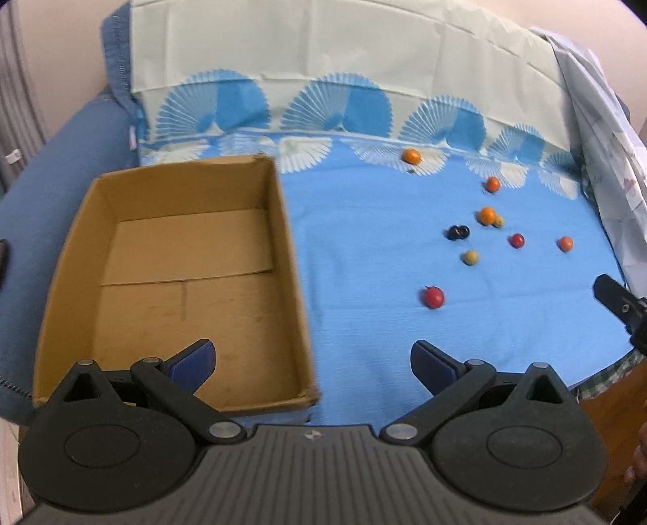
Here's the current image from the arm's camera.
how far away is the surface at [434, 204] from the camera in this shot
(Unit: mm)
582 mm
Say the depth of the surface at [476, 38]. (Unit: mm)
515 mm
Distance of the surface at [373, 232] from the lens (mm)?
517 mm
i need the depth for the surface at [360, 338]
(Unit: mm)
398 mm
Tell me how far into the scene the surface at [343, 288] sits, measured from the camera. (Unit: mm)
445 mm
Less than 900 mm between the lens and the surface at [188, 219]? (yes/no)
Yes
